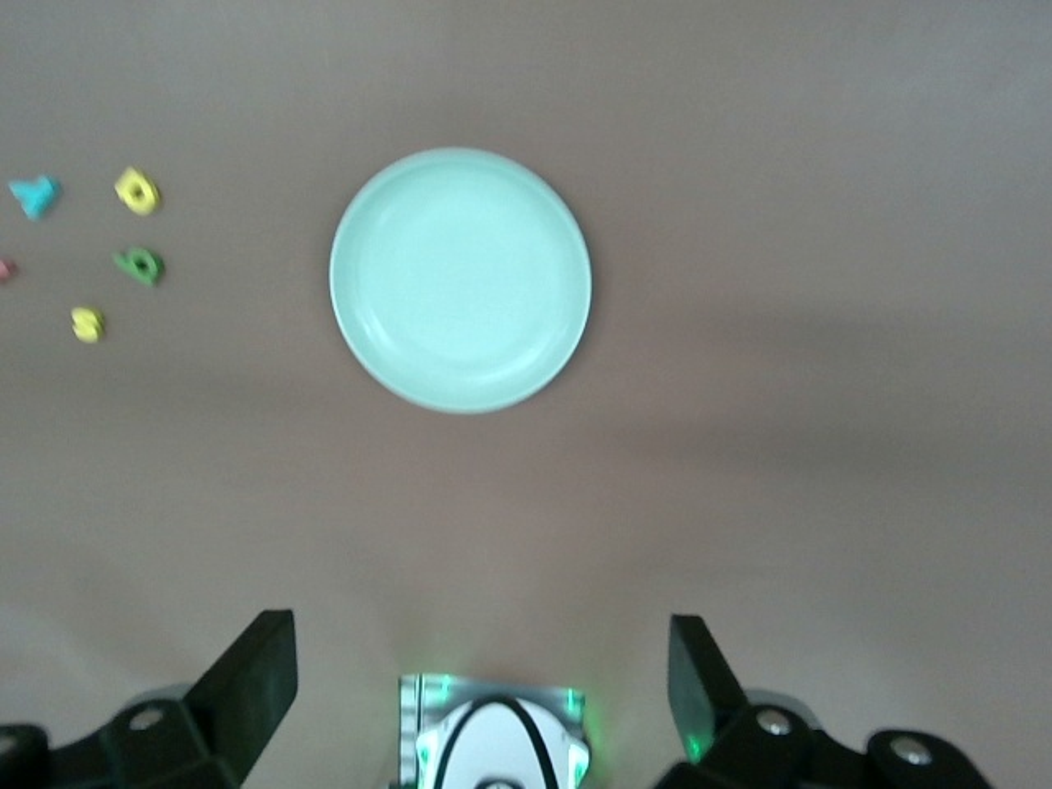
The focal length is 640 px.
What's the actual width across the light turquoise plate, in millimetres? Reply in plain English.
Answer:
It's about 199 mm across.
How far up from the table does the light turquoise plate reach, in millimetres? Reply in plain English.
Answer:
It's 20 mm tall.
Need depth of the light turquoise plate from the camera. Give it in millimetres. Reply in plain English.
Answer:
Looks like 499 mm.
